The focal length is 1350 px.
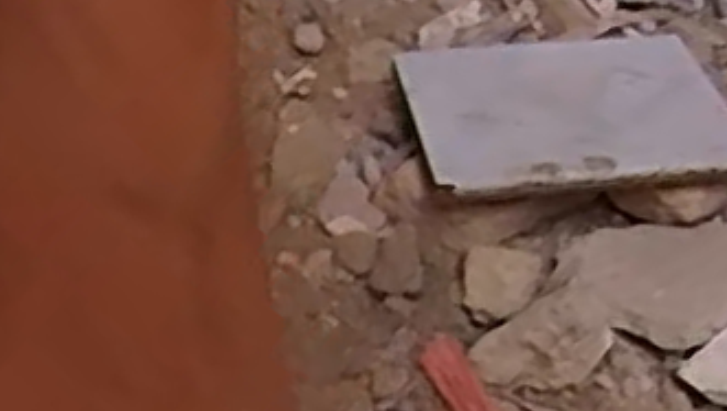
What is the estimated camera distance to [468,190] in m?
0.45

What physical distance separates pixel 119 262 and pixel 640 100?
319mm

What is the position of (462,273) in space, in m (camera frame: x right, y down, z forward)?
(0.034, 0.023, 0.458)

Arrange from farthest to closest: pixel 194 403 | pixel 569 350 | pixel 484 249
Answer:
pixel 484 249, pixel 569 350, pixel 194 403

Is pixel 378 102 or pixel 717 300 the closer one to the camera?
pixel 717 300

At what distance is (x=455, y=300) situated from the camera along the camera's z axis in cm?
45.7

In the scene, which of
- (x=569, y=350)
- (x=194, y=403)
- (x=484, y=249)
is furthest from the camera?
(x=484, y=249)

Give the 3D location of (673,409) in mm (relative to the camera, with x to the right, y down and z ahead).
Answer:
(98, 64, 422)

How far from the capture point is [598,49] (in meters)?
0.52

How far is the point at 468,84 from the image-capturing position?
0.48 meters

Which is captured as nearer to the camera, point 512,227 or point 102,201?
point 102,201

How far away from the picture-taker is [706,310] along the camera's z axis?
0.43 metres

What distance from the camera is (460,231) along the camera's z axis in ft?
1.54

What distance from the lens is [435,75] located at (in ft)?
1.60

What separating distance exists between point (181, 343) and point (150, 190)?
0.02 metres

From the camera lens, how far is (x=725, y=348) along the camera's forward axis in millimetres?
424

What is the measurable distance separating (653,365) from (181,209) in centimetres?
25.7

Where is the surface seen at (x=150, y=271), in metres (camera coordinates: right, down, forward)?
(-0.033, 0.010, 0.208)

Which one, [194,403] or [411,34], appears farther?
[411,34]

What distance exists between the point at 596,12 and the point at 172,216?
1.330 feet

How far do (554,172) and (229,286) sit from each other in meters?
0.25

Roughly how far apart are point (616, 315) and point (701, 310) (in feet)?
0.09

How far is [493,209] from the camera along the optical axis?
1.517 feet
